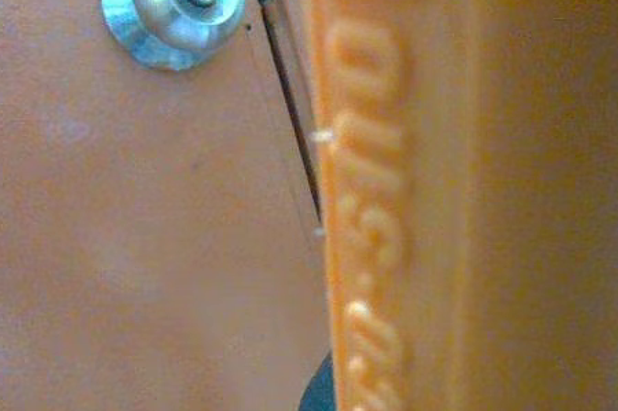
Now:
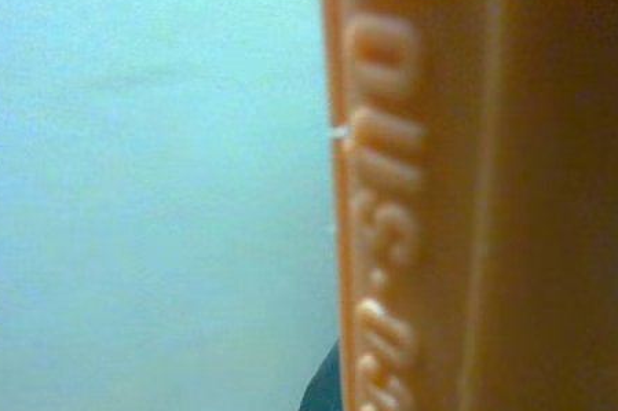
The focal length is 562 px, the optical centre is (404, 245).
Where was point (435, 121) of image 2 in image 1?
moved
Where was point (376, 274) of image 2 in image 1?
moved
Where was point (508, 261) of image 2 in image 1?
moved
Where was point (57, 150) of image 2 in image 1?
hidden
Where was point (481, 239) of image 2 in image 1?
moved
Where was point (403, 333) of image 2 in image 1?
moved
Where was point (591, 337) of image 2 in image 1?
on the gripper
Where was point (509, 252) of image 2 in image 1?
moved
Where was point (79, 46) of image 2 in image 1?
out of view
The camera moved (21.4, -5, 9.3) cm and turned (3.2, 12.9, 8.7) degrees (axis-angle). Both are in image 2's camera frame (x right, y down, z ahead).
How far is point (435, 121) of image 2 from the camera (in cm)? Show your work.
Same point in image 1: it moved, so can't triangulate
Estimated depth ~ 4.8 cm
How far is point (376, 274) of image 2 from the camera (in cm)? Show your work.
Same point in image 1: it moved, so can't triangulate
Estimated depth ~ 5.8 cm
